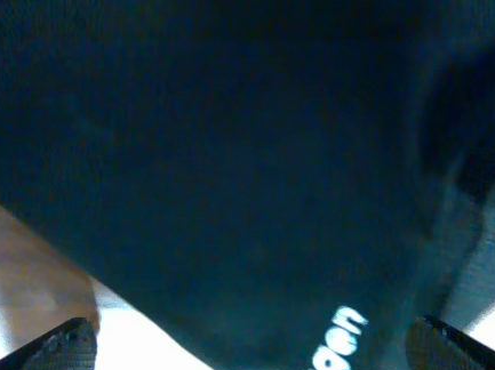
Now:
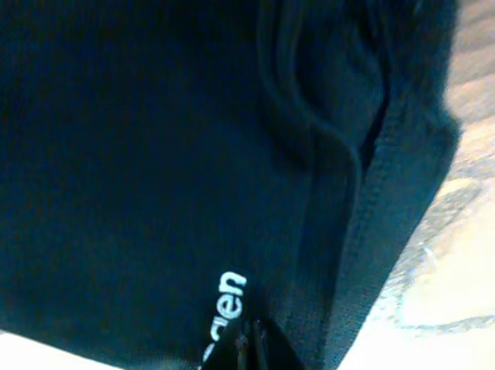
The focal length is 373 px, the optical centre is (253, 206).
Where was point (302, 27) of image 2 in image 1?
[464, 128]
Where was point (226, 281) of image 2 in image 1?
[343, 316]
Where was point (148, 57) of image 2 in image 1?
[344, 105]
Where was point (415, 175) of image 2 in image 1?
out of view
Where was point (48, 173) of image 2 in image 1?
[229, 172]
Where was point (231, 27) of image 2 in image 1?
[414, 107]
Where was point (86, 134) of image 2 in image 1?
[273, 150]
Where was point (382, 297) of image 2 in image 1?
hidden
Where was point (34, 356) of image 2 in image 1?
[135, 338]
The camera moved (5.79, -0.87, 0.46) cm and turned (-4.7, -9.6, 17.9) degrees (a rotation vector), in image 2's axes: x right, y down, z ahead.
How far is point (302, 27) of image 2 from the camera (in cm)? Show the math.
Same point in image 1: (464, 128)
Lens distortion: small
Corrected for the turn = (464, 128) rotated by (4.7, 9.6, -17.9) degrees = (517, 3)
Parallax in x = 517 − 302 = 215 px
Pixels from centre = 517 − 253 = 264 px
Depth = (focal length × move right − pixels from centre × move ahead) ÷ parallax = (373 × 5.79 − 264 × 0.46) ÷ 215 = (2159.67 − 121.44) ÷ 215 = 2038.23 ÷ 215 = 9.5 cm
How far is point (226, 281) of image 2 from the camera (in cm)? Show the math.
Same point in image 1: (343, 316)
Lens distortion: small
Corrected for the turn = (343, 316) rotated by (4.7, 9.6, -17.9) degrees = (436, 246)
Parallax in x = 436 − 226 = 210 px
Pixels from centre = 436 − 253 = 183 px
Depth = (focal length × move right − pixels from centre × move ahead) ÷ parallax = (373 × 5.79 − 183 × 0.46) ÷ 210 = (2159.67 − 84.18) ÷ 210 = 2075.49 ÷ 210 = 9.9 cm
